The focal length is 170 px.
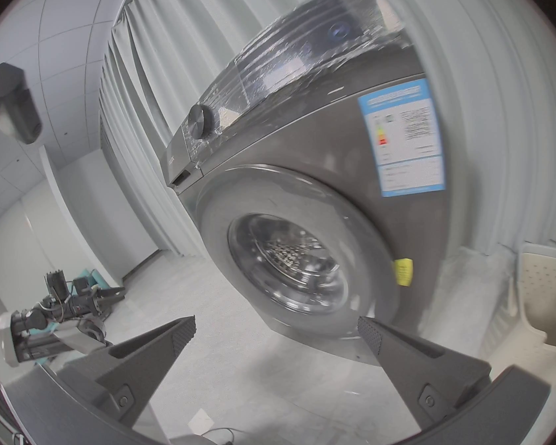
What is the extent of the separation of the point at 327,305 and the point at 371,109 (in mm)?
407

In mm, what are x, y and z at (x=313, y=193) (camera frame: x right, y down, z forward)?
(47, -38, 223)

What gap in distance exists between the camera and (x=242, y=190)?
301 mm

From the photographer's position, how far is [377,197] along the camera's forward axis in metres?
0.183

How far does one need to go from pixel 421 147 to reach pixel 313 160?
12.0 cm

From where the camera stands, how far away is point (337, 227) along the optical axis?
0.239m

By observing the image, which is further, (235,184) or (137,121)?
(137,121)

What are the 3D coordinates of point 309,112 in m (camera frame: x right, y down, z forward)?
(0.035, -0.121, 0.170)

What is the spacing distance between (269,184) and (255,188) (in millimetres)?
32

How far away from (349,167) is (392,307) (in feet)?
0.842

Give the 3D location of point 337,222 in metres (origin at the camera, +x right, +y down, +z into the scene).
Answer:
(0.084, 0.000, 0.233)

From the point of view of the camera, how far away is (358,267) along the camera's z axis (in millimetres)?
258

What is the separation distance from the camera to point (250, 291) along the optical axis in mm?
491

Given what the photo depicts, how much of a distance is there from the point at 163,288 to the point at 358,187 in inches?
90.31

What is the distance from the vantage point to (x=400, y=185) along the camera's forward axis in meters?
0.161

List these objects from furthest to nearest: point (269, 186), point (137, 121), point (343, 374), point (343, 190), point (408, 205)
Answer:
point (137, 121) → point (343, 374) → point (269, 186) → point (343, 190) → point (408, 205)

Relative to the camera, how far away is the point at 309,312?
1.373 ft

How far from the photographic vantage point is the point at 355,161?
6.94 inches

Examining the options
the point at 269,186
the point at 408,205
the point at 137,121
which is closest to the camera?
the point at 408,205

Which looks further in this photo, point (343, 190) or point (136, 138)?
point (136, 138)

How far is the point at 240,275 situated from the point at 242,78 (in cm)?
45.8

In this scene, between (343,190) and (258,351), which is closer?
(343,190)

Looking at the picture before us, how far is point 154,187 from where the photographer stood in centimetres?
146.1
